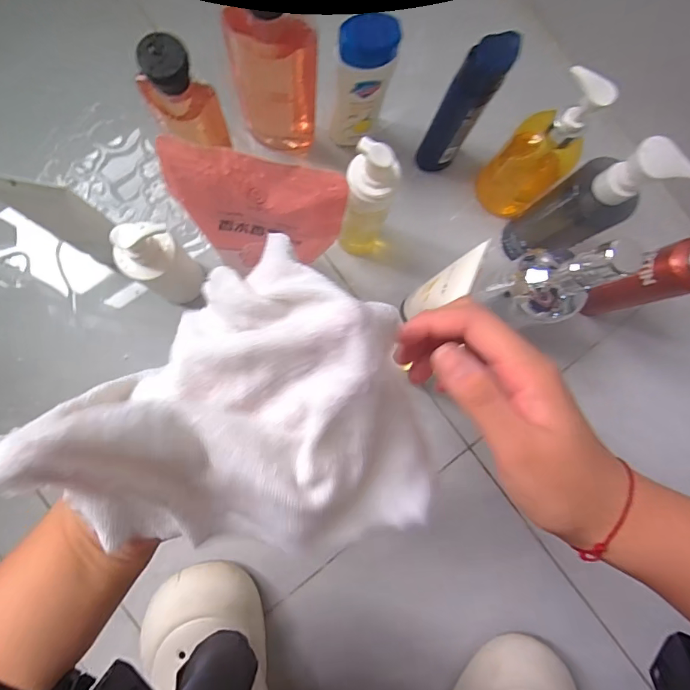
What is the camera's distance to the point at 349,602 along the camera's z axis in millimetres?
479

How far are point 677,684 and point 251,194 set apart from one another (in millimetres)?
386

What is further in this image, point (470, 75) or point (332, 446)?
point (470, 75)

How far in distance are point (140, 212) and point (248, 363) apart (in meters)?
0.392

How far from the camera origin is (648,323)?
52.4 cm

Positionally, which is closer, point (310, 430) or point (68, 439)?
point (68, 439)

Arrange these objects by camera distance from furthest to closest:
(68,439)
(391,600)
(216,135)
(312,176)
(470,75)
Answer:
(391,600), (216,135), (470,75), (312,176), (68,439)

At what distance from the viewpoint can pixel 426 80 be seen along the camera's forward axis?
0.531m

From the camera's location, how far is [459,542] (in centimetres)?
49.5

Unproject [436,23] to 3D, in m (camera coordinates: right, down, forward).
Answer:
(0.109, -0.384, 0.519)

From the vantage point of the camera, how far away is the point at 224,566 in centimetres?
45.0

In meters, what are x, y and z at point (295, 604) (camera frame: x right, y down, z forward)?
(-0.053, 0.280, 0.469)

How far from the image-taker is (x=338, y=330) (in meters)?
0.185

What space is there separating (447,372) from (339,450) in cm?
6.4

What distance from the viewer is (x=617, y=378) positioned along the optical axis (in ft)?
1.746

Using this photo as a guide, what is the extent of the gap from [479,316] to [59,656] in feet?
0.893

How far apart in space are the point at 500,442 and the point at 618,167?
0.287 m

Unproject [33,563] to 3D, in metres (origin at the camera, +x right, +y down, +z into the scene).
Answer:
(-0.160, 0.112, 0.223)

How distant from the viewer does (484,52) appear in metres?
0.356

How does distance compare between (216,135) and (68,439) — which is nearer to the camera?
(68,439)

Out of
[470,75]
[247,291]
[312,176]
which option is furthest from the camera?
[470,75]

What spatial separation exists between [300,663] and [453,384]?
0.415m

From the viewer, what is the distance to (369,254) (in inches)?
20.39
